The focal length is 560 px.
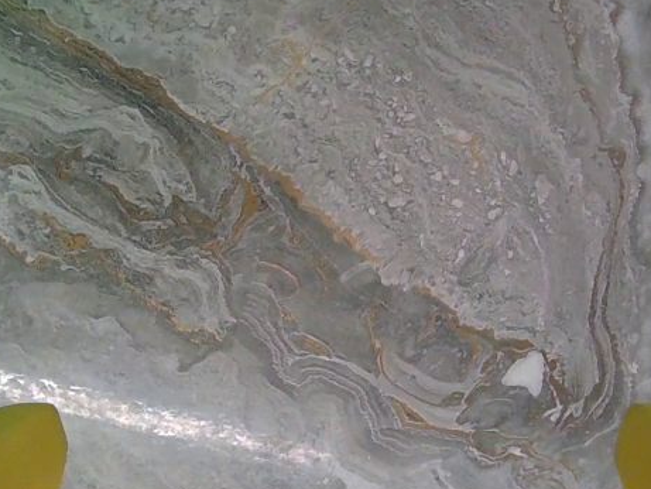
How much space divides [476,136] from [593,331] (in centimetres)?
10.3

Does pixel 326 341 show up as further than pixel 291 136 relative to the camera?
Yes

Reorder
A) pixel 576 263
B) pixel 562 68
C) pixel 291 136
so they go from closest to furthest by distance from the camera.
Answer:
pixel 291 136
pixel 562 68
pixel 576 263

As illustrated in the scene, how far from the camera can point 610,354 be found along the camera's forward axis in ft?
0.767

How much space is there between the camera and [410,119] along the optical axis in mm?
174

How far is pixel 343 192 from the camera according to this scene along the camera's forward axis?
17.5cm

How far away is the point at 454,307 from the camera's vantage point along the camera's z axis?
0.659 feet

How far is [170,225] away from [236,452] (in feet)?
0.274

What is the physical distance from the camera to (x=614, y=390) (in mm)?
241

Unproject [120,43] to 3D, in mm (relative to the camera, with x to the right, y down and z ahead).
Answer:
(-53, -52, 143)

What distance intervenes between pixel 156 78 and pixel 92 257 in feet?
0.175

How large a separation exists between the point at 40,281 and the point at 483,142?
143 mm

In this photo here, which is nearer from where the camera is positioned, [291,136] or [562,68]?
[291,136]

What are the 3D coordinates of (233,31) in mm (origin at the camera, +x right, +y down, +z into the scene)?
(-25, -58, 150)

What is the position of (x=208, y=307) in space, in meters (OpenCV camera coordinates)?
(-0.036, 0.019, 0.172)

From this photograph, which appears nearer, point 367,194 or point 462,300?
point 367,194

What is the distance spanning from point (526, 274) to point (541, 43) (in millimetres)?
83

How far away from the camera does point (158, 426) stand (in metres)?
0.179

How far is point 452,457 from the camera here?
223mm

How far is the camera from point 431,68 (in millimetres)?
171

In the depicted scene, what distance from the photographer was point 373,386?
201 mm

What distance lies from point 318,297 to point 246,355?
3.0 cm

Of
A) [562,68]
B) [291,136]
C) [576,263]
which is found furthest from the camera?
[576,263]
